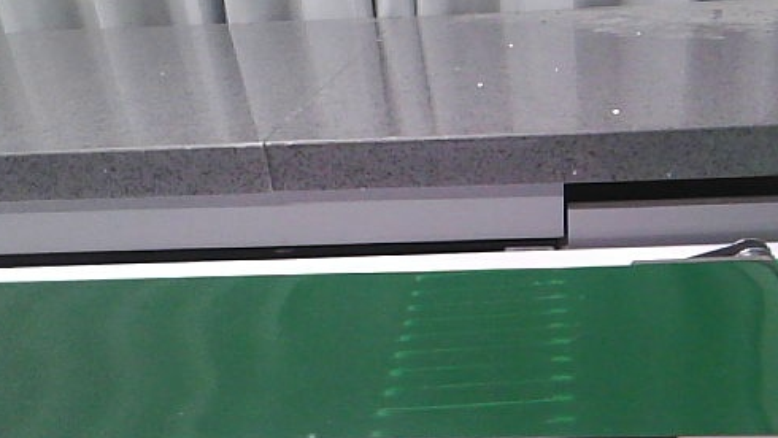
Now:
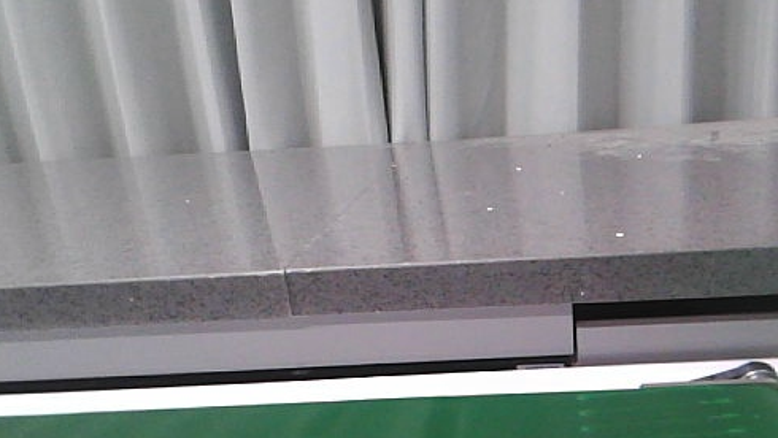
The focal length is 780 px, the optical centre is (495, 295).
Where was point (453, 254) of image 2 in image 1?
[441, 129]
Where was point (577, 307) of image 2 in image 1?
[568, 187]
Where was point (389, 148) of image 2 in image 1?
[375, 22]
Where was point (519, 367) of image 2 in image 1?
[508, 249]
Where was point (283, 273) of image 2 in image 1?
[262, 146]
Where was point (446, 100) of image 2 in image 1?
out of view
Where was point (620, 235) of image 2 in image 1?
[615, 112]
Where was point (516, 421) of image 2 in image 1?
[504, 295]
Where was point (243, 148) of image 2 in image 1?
[220, 21]
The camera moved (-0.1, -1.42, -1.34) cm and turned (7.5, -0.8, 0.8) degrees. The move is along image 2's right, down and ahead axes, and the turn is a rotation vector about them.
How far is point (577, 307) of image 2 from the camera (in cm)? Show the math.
In image 1: (568, 187)
Lens distortion: small
Without the rotation = (568, 187) rotated by (-7.5, 0.8, -0.8) degrees = (577, 289)
Shift in y = 289 − 307 = -18 px
Pixels from centre = 289 − 295 = -6 px
Depth = (focal length × move down − pixels from centre × move ahead) ÷ shift = (780 × (-1.42) − (-6) × (-1.34)) ÷ (-18) = (-1107.6 − 8.04) ÷ (-18) = -1115.64 ÷ (-18) = 62.0 cm
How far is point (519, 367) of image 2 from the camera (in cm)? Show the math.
In image 1: (508, 249)
Lens distortion: small
Without the rotation = (508, 249) rotated by (-7.5, 0.8, -0.8) degrees = (519, 351)
Shift in y = 351 − 367 = -16 px
Pixels from centre = 351 − 295 = 56 px
Depth = (focal length × move down − pixels from centre × move ahead) ÷ shift = (780 × (-1.42) − 56 × (-1.34)) ÷ (-16) = (-1107.6 − (-75.04)) ÷ (-16) = -1032.56 ÷ (-16) = 64.5 cm
